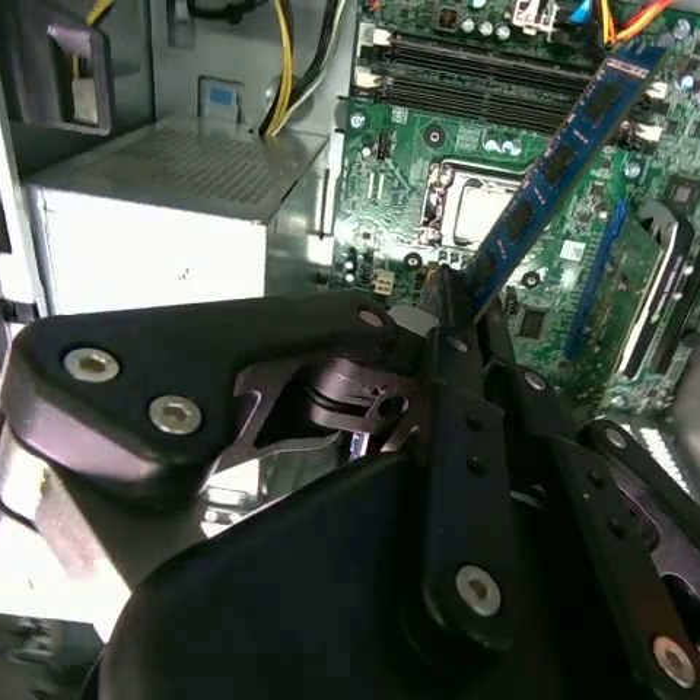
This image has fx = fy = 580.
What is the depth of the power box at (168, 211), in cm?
19.9
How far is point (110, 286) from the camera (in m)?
0.21
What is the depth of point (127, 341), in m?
0.08
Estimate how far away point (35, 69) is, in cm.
17.5
